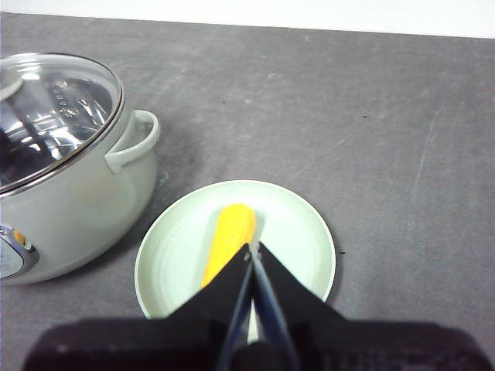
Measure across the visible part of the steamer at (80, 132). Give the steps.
Real span: about 23.7 cm
Endpoints: (80, 56), (80, 267)
Span in pixels = 267 - 56 = 211 px
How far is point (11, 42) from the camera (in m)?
0.786
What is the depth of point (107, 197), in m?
0.334
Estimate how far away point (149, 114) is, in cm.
35.4
